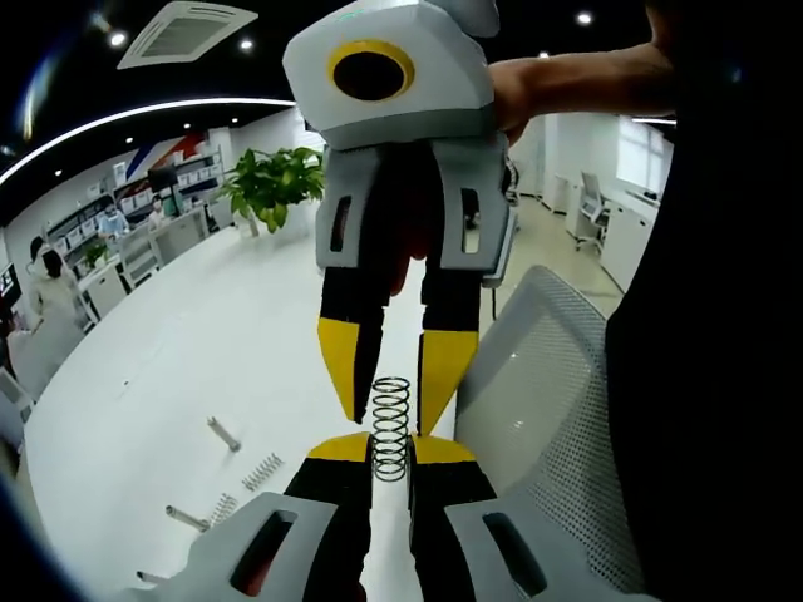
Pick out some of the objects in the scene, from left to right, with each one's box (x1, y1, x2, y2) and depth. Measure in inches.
1. green potted plant: [220, 147, 324, 236]; 25.0 in
2. gray mesh chair: [455, 267, 644, 594]; 8.9 in
3. white cabinet: [542, 174, 572, 213]; 140.6 in
4. office chair: [576, 172, 609, 251]; 85.6 in

